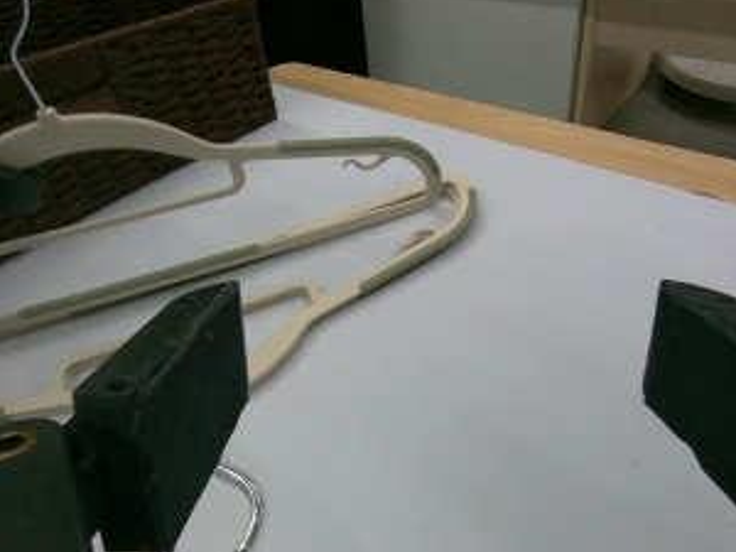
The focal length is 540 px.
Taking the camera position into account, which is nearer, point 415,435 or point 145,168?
point 415,435

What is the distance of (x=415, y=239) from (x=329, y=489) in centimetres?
18.0

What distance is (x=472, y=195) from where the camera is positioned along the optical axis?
37.3 cm

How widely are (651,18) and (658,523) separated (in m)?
1.38

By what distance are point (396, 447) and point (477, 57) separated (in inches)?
59.86

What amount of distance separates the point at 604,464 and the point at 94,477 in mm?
217

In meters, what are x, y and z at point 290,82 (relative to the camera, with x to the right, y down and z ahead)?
(-0.092, -0.234, 0.649)

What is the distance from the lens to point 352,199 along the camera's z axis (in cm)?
41.0

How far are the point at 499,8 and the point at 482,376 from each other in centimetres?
142.3

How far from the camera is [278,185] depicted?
44.2 cm

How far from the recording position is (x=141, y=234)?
41.5 centimetres

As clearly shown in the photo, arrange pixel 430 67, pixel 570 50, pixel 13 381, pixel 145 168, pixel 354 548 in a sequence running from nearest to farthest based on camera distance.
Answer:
pixel 354 548 → pixel 13 381 → pixel 145 168 → pixel 570 50 → pixel 430 67

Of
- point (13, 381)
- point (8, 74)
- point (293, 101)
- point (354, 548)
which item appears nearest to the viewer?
point (354, 548)

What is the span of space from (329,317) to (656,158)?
314 mm

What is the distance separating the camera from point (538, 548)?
20.5cm

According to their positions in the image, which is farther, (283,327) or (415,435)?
(283,327)

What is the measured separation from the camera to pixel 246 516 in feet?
0.77

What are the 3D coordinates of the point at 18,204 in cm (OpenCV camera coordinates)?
(-17.1, -3.5, 27.0)

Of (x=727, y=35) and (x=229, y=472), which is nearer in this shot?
(x=229, y=472)

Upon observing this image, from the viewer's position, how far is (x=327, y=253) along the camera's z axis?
367mm

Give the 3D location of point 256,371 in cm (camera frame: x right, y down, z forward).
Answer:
(-5.9, 5.1, 29.0)

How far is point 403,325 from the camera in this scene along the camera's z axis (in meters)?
0.31

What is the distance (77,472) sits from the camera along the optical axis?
0.07 m
